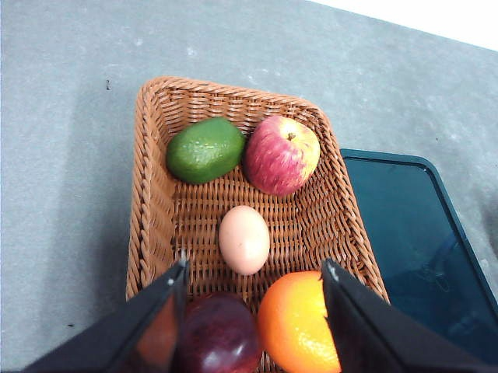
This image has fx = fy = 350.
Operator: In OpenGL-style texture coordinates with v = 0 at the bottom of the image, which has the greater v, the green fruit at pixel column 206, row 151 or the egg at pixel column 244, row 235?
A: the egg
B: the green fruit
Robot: B
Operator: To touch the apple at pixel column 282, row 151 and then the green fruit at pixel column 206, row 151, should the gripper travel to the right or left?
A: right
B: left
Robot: B
